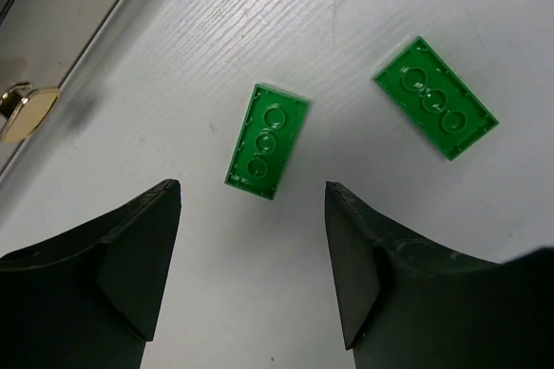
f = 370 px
Q1. If the hand keeps moving straight where it points, how far until the fingertips are level with the green lego at (432, 96), in millimetres? Roughly is fine.
A1. around 69 millimetres

Q2. Should the end effector go left or right so it's aligned with the green lego at (432, 96)?
A2. right

